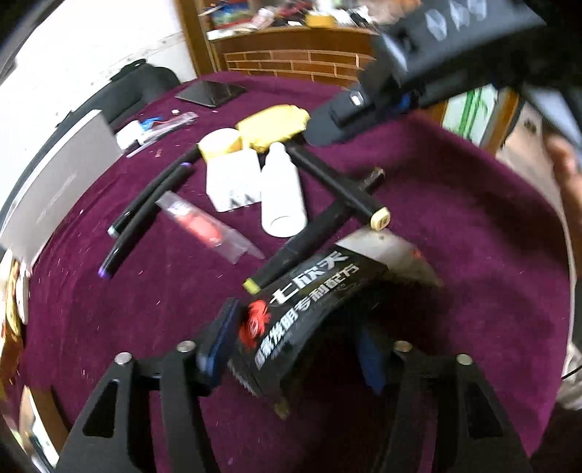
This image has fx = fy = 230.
- nearer to lens (the spot at (272, 323) / the spot at (107, 303)): the spot at (272, 323)
- the spot at (150, 113) camera distance: 37.5 centimetres
- depth reading for the spot at (453, 242): 14.7 centimetres
- depth to the spot at (282, 150): 19.1 centimetres
- true distance the spot at (453, 242) to the spot at (107, 303): 30.5 centimetres
- est. distance the spot at (272, 323) to the spot at (150, 113): 52.2 centimetres
- the spot at (383, 303) observed depth: 13.0 centimetres
- camera range to the spot at (348, 374): 11.0 centimetres
